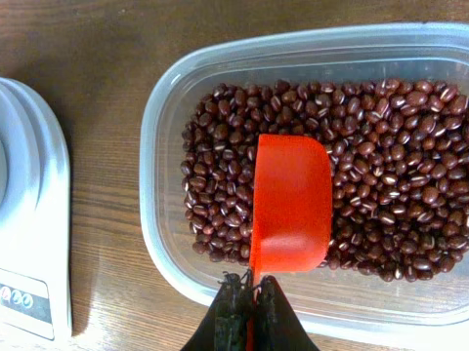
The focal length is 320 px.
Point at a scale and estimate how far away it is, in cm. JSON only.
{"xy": [8, 278], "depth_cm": 27.2}
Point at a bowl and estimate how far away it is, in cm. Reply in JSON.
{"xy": [353, 307], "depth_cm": 19.2}
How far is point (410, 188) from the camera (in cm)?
14.6
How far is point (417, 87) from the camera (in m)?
0.133
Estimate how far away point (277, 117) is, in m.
0.154
